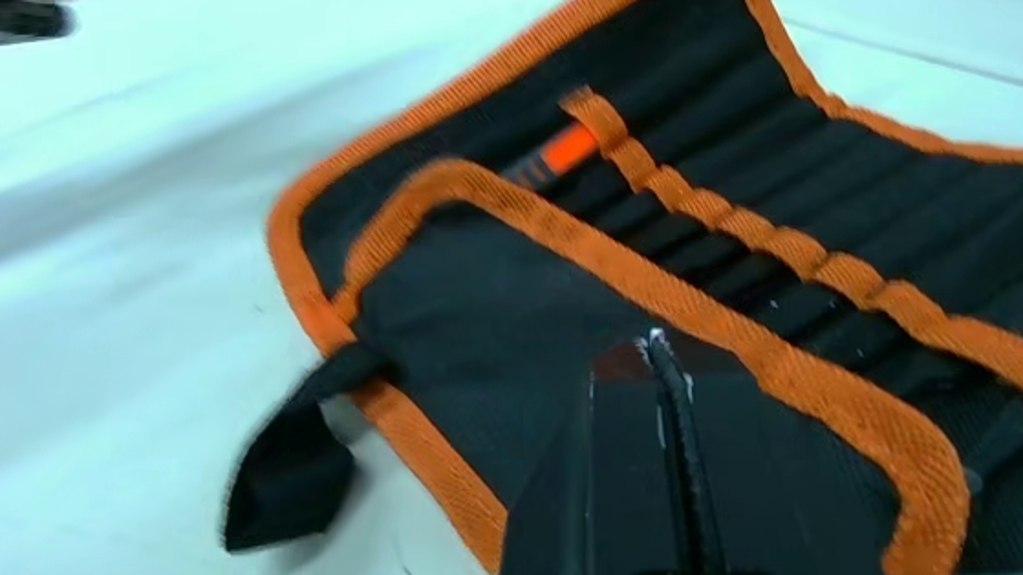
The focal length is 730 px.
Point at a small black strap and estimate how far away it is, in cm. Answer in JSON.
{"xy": [295, 477], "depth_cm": 13.8}
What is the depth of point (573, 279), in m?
0.166
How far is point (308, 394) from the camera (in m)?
0.148
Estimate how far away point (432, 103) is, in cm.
20.9
